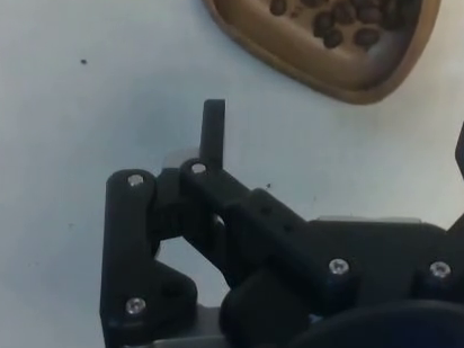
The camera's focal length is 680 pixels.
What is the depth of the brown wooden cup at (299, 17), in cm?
27.3
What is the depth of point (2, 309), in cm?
42.4
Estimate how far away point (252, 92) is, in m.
0.32
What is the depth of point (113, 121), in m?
0.34
